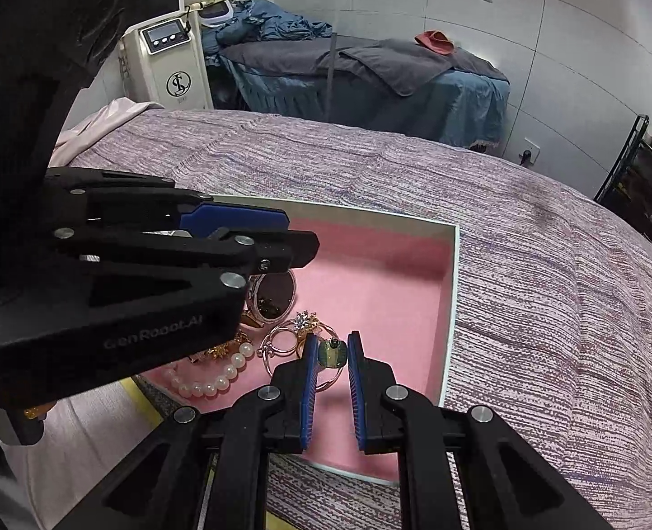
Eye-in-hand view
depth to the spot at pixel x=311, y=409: 8.2 cm
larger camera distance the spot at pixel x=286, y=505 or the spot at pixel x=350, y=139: The spot at pixel x=350, y=139
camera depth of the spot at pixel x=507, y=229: 21.0 cm
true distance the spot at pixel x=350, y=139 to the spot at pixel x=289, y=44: 123.8 cm
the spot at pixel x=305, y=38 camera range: 118.1 cm
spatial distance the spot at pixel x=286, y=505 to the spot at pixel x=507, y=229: 26.8 cm
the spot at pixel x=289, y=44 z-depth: 108.9 cm
